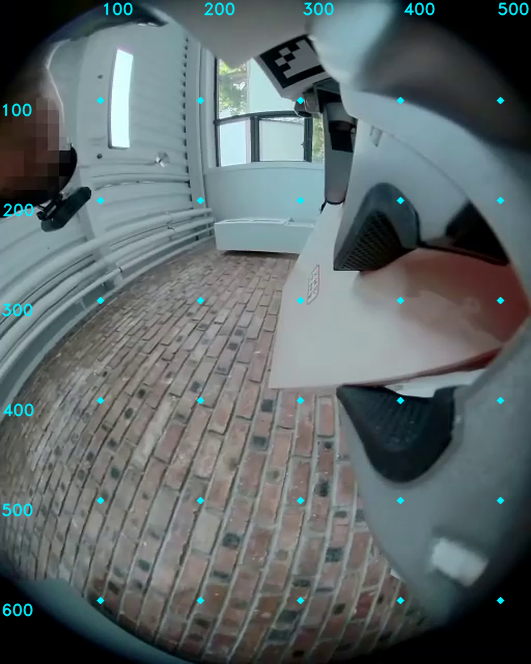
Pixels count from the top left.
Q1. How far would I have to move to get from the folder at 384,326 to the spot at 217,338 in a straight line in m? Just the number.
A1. 0.609

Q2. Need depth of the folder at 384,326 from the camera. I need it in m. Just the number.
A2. 0.070

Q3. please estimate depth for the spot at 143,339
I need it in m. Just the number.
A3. 0.606

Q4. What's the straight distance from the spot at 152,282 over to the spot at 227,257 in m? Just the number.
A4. 0.715

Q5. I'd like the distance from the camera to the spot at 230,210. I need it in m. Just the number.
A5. 2.140

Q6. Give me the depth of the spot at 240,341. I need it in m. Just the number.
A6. 0.612

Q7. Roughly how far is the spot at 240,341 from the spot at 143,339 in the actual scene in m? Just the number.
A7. 0.453

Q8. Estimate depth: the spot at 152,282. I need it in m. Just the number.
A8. 1.052

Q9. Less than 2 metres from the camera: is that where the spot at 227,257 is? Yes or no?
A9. Yes.

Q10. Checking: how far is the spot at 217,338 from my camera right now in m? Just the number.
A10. 0.621

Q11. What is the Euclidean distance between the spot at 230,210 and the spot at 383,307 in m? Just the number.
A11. 2.901

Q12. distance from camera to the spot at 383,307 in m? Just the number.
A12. 0.072

